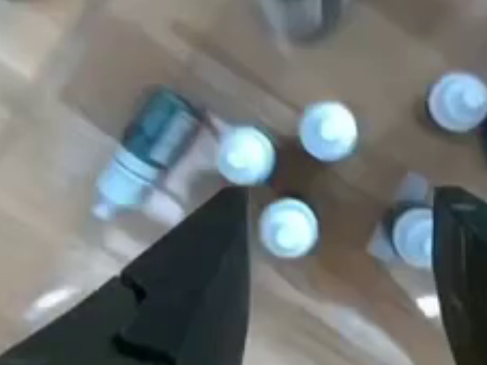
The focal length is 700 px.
Tapping the small white-capped bottle at x=329, y=134 on its left edge sends it which way, toward the centre or away from the centre of the image?
Away from the centre
Suppose the planner mirrors the frame horizontally. Which side, left or right, holds the small white-capped bottle at x=329, y=134?
Left
